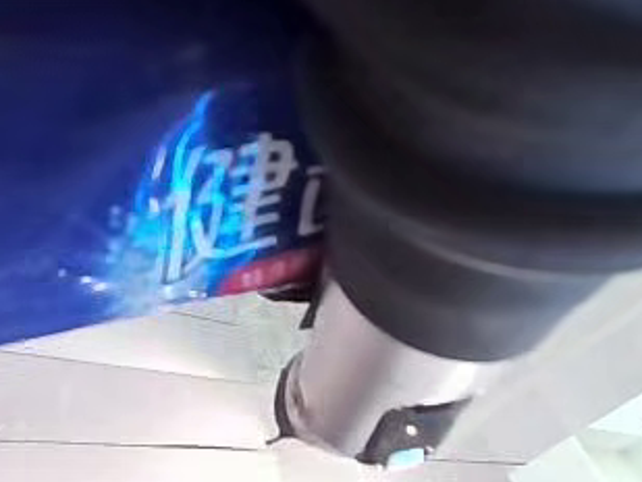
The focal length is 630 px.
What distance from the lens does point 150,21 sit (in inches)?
3.28

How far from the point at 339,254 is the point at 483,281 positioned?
0.081 ft

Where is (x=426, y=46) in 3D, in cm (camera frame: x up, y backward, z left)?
(2.0, -6.6, -1.1)

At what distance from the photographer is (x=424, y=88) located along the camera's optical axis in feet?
0.225

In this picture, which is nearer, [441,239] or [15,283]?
[441,239]

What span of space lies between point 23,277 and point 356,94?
3.18 inches

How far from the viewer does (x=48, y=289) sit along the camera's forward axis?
0.422ft

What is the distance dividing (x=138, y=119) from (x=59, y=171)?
16 millimetres

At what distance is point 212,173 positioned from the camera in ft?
0.391

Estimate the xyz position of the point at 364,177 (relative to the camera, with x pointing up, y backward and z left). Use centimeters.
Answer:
(0.8, -8.1, -0.6)

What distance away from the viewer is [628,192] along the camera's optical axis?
79 mm

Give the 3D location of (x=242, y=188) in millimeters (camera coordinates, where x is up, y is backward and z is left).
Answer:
(11, -124, 16)

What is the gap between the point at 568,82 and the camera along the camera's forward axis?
0.212 feet

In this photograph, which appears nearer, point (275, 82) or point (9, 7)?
point (9, 7)

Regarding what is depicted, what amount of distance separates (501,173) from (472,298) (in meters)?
0.027

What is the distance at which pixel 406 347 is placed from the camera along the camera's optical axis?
0.398ft

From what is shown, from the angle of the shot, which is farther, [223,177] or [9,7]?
[223,177]

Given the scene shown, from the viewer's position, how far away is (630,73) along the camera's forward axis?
65 millimetres

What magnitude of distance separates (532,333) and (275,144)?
6.0cm

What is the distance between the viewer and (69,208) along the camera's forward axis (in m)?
0.109
